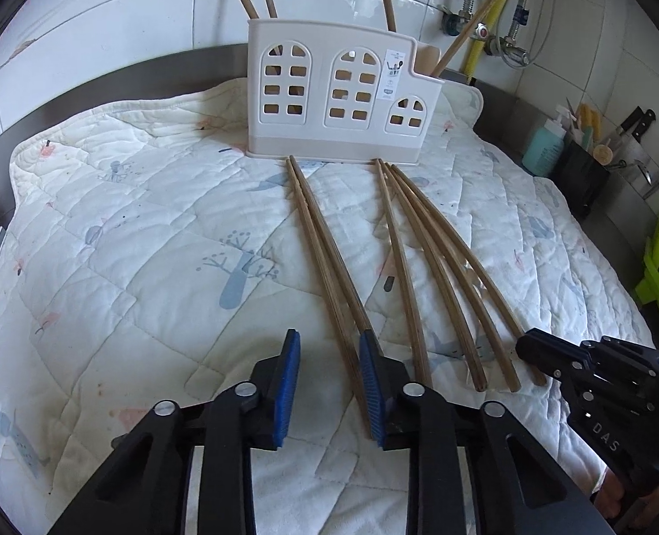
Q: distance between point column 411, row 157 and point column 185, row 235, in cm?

24.0

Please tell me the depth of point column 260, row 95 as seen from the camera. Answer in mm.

205

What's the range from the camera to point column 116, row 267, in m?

0.145

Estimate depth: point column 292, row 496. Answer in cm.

8.5

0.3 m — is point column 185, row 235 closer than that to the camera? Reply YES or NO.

YES

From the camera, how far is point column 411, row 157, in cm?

27.6

